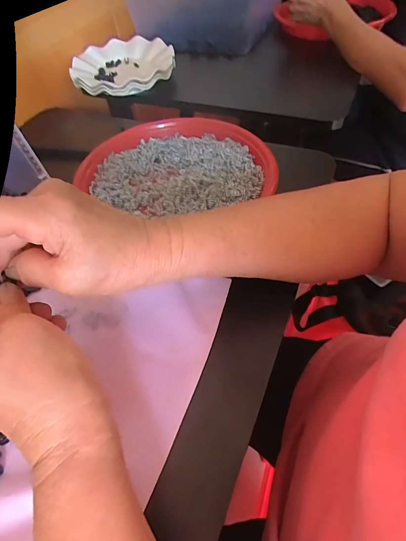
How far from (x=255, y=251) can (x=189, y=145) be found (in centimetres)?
23.8

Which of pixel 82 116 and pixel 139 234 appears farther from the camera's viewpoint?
pixel 82 116

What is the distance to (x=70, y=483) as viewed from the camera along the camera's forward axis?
0.510 ft

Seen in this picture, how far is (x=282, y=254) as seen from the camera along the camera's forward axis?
0.864 ft

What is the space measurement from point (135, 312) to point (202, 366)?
84 mm

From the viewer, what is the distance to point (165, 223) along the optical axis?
0.239 metres

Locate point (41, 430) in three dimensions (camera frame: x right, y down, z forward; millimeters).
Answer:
(-81, 81, 166)

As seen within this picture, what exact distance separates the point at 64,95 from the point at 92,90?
112 millimetres

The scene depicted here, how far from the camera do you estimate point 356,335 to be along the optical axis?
0.470m

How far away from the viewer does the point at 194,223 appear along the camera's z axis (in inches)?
9.69

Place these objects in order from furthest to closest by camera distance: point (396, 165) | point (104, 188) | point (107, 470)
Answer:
point (396, 165)
point (104, 188)
point (107, 470)

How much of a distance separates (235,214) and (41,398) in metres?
0.181

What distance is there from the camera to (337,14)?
560 millimetres

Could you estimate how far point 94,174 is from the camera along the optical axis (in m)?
0.422

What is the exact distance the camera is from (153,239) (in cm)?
22.6

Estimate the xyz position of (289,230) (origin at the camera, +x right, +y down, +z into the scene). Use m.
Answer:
(0.069, -0.031, 0.261)

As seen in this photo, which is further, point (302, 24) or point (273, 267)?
point (302, 24)

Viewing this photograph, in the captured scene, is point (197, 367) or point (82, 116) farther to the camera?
point (82, 116)

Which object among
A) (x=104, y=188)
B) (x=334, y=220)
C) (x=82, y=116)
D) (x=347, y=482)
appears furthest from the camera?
(x=82, y=116)

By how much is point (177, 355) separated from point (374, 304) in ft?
1.585

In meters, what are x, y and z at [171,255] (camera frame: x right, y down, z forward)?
(-0.022, -0.010, 0.232)

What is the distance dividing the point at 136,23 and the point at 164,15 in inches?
6.07

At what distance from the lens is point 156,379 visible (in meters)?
0.268
